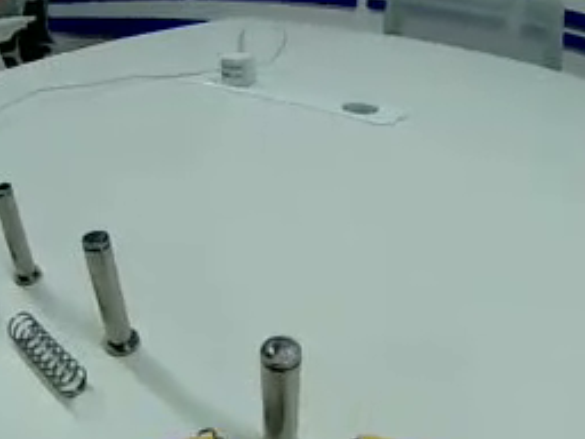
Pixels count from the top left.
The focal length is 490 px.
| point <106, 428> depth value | 0.164 meters |
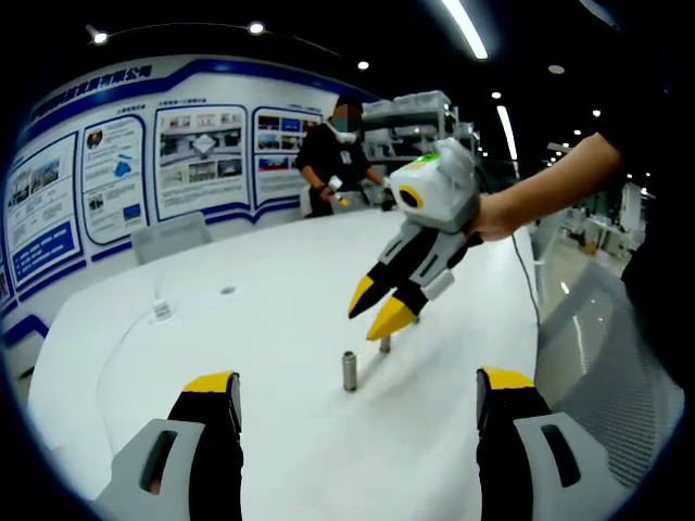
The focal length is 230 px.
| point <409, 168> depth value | 0.199 meters |
